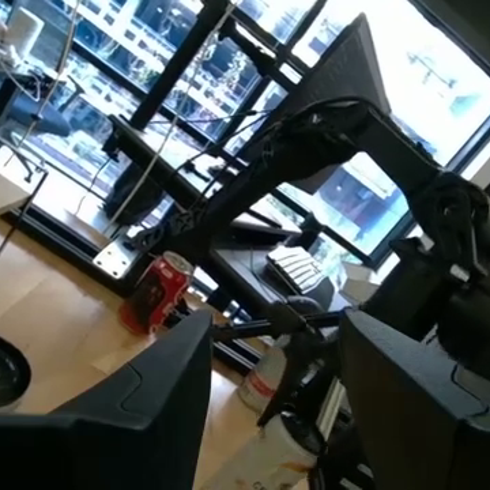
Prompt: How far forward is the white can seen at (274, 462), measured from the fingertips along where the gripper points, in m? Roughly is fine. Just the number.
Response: 0.20

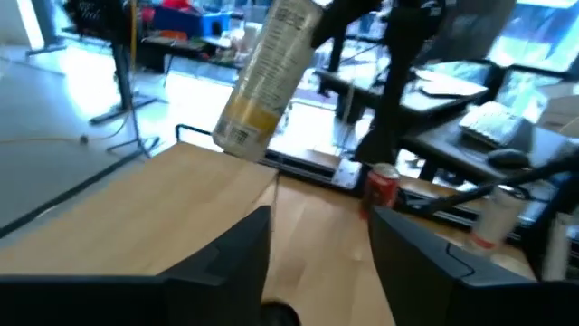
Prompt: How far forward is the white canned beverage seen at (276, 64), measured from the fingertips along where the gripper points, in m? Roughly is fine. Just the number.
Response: 0.18

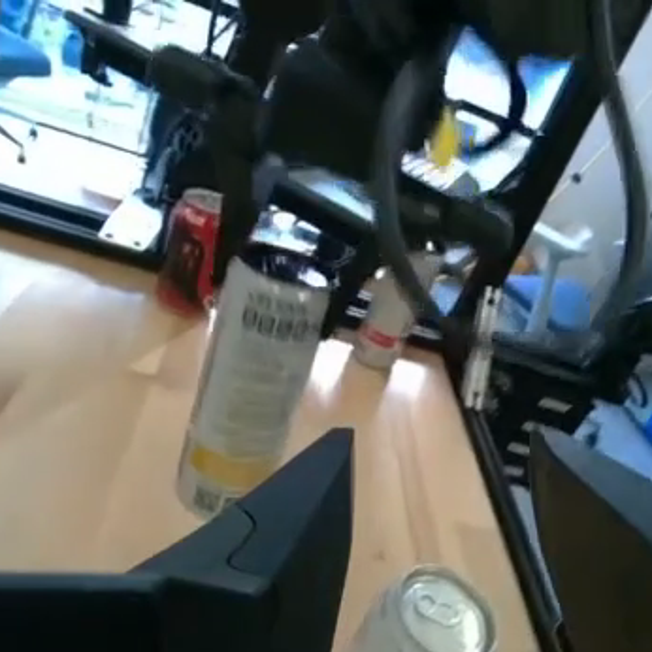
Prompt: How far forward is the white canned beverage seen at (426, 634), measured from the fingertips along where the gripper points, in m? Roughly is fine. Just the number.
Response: 0.13

